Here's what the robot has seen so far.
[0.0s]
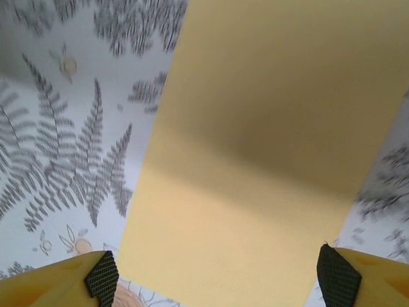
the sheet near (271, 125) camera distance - 5.0 inches
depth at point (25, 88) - 6.1 inches
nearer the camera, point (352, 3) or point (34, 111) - point (352, 3)
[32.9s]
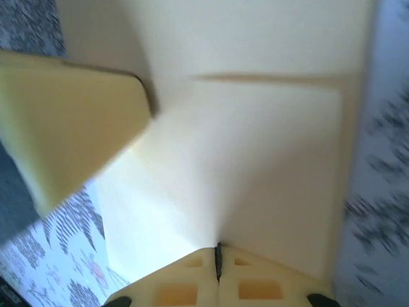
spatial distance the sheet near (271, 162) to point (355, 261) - 1.2 inches
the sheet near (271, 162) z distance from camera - 2.8 inches
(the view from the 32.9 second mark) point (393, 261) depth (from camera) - 2.4 inches
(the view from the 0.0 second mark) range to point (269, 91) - 4.9 inches
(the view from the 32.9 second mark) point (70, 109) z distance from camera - 2.6 inches
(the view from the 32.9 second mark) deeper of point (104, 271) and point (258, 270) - point (104, 271)
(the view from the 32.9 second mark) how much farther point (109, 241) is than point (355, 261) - 3.0 inches
